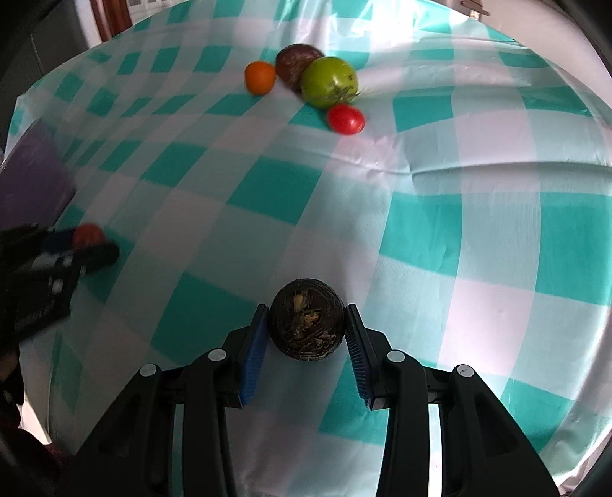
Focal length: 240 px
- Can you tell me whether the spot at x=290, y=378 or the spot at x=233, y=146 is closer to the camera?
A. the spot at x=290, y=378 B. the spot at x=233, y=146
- A.
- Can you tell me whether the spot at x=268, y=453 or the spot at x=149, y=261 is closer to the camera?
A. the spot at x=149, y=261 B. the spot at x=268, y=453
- B.
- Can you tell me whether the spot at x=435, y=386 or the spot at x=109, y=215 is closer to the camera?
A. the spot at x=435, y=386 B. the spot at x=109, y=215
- A.
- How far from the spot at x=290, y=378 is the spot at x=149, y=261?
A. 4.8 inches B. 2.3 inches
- A.
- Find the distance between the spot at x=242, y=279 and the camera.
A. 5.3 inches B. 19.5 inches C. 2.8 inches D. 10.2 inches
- A.
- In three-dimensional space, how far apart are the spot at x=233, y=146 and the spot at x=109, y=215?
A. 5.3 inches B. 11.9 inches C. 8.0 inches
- A.
